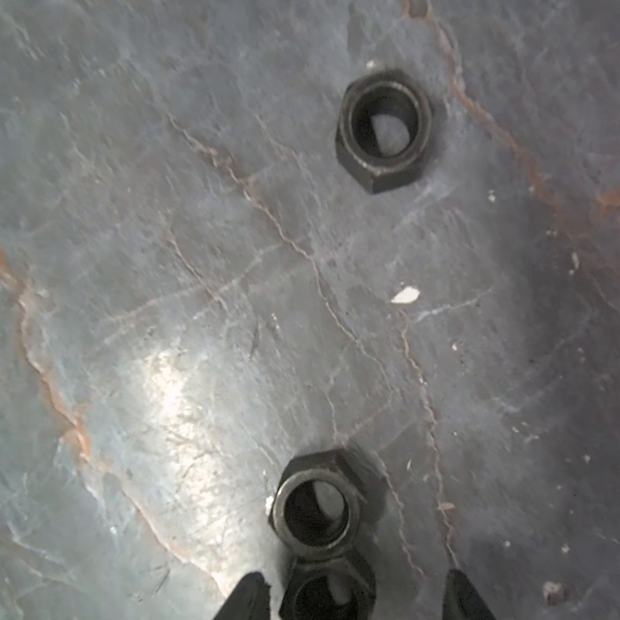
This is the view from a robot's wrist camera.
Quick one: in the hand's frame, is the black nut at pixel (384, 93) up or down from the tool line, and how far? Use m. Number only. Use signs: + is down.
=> -0.094
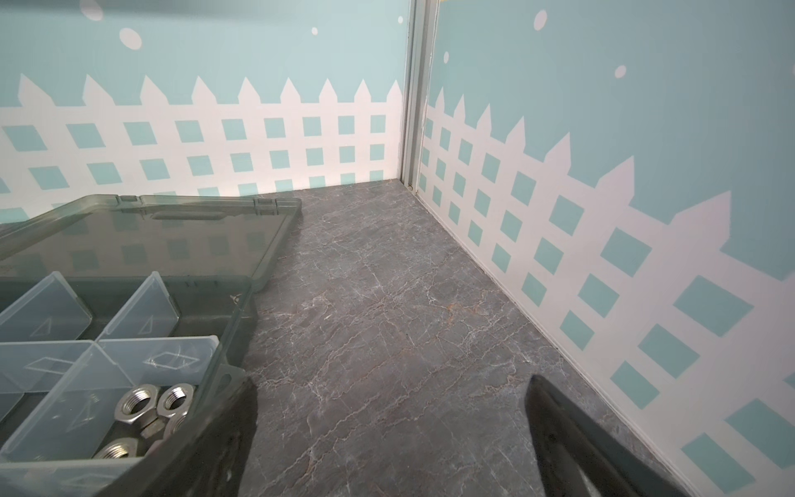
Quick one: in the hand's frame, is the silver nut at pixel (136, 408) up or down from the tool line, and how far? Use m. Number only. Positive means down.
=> 0.101
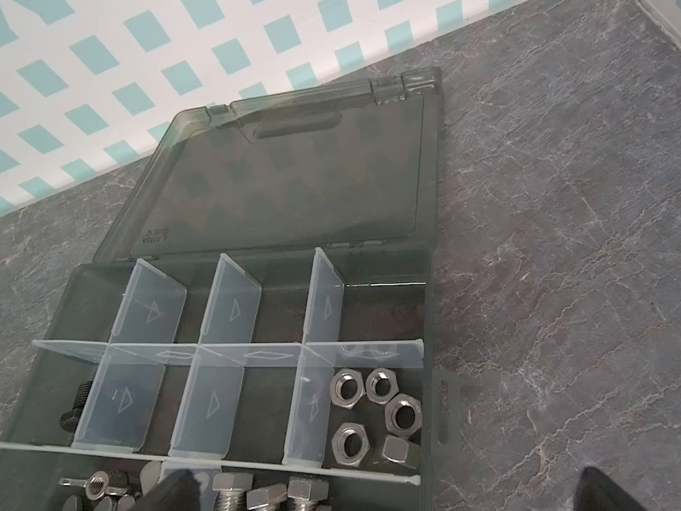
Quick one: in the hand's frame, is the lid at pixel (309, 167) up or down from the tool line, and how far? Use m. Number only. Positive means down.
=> -0.005
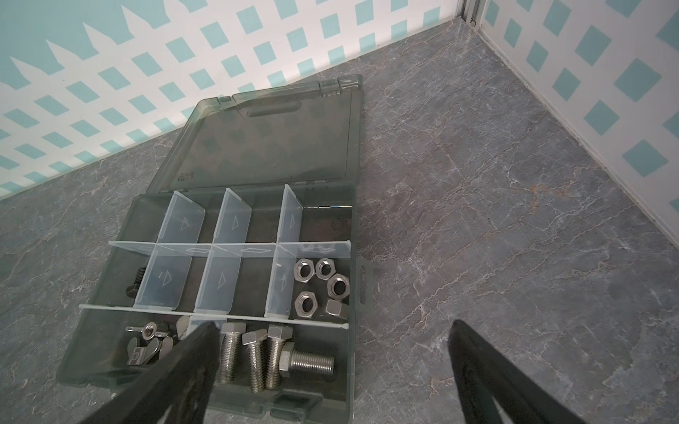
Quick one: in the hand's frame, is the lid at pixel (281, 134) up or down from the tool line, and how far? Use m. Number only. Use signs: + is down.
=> -0.009
